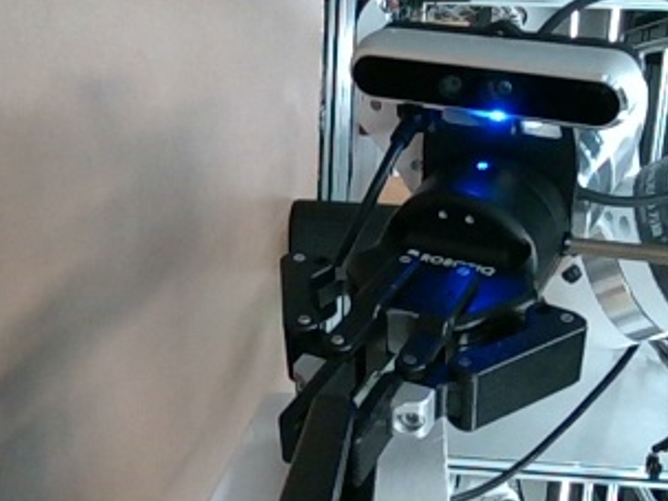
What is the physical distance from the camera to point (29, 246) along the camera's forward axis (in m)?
0.393

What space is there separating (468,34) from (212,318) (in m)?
0.460

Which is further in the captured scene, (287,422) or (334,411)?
(287,422)

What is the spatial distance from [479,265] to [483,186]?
3.3cm

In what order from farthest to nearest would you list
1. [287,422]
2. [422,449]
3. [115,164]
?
[115,164], [422,449], [287,422]

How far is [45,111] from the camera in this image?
1.322 feet

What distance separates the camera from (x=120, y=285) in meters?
0.519

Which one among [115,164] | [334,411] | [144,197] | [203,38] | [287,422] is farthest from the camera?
[203,38]

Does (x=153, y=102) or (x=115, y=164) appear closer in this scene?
(x=115, y=164)

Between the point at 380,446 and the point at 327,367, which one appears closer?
the point at 380,446

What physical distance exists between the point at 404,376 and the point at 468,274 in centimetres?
6.1

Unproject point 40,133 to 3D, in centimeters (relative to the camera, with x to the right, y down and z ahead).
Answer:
(-13.7, -5.4, 39.9)

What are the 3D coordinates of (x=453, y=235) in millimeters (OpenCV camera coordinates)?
(48, -6, 350)

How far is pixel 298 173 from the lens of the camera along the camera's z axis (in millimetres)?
1258

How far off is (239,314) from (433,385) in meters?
0.585

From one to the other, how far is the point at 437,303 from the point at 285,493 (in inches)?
5.76

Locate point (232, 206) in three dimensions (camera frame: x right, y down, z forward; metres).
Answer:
(-0.097, -0.041, 0.821)

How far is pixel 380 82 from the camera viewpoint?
36.1 centimetres

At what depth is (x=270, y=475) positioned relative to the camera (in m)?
0.285

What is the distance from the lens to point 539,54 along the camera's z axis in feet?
1.133

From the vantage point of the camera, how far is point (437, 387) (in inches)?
12.56

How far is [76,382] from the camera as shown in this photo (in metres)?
0.457

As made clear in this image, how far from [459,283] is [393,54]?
97 millimetres
